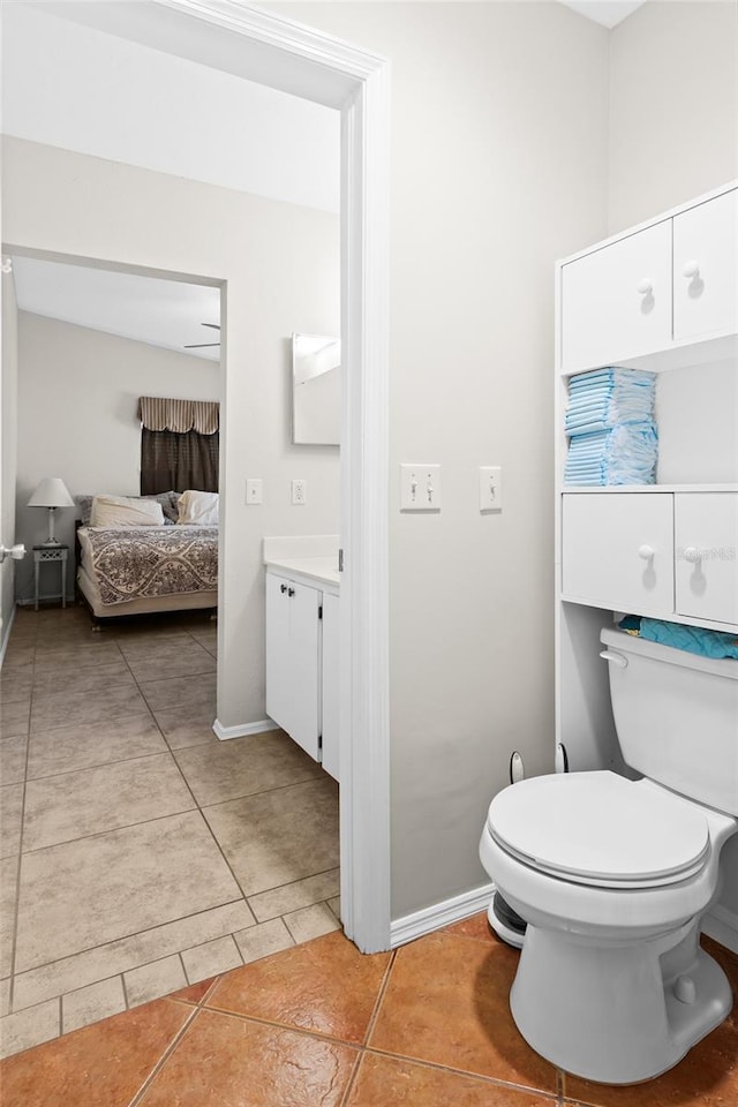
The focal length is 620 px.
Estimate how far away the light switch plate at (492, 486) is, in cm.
164.6
